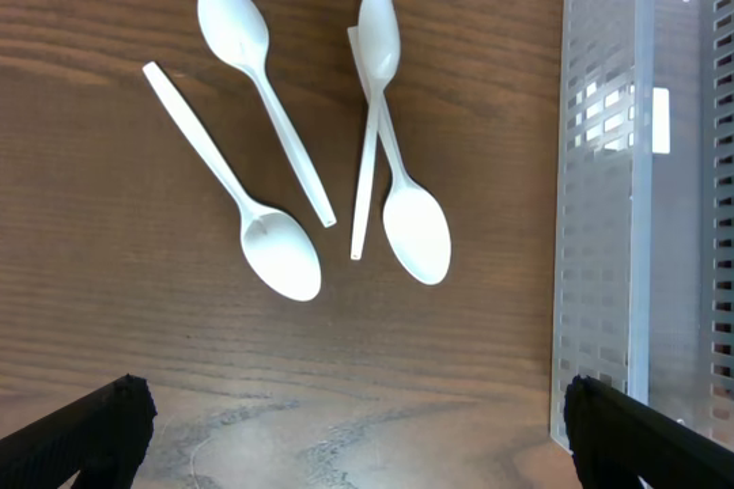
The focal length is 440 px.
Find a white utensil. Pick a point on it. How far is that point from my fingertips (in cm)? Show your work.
Where the fingertips would meet: pixel (349, 401), depth ~ 9.5 cm
White utensil: pixel (279, 251), depth ~ 25.6 cm
Forward = object depth - fingertip depth = 25.6 - 9.5 = 16.1 cm
Right of the fingertips ~ -4.2 cm
Down from the fingertips ~ -3.0 cm
Distance = sqrt(forward**2 + right**2 + down**2) = sqrt(16.1**2 + (-4.2)**2 + (-3.0)**2) = 16.9 cm
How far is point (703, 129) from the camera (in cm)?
29.6
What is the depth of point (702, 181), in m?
0.295
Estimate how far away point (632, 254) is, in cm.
20.3
